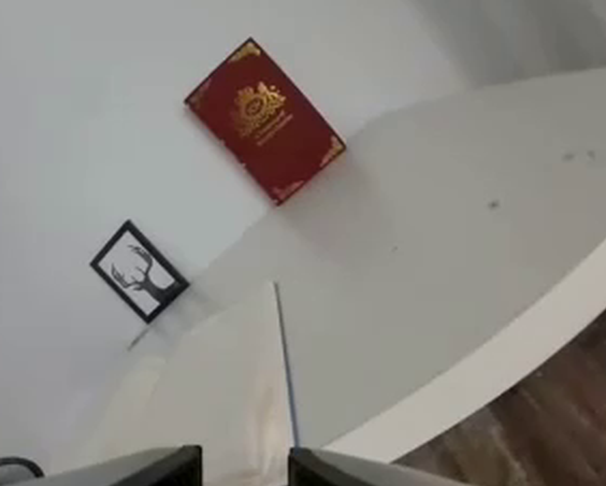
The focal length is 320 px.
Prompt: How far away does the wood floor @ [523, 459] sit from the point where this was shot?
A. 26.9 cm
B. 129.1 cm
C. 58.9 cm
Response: C

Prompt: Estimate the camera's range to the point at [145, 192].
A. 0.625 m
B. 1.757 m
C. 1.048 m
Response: A

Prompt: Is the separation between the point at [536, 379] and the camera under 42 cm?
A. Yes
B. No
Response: B

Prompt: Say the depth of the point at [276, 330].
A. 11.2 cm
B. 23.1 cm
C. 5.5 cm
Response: B

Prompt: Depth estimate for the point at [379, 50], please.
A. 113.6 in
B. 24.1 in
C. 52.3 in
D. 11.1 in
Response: B

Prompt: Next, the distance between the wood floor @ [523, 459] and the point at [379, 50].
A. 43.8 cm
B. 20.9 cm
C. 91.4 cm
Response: C

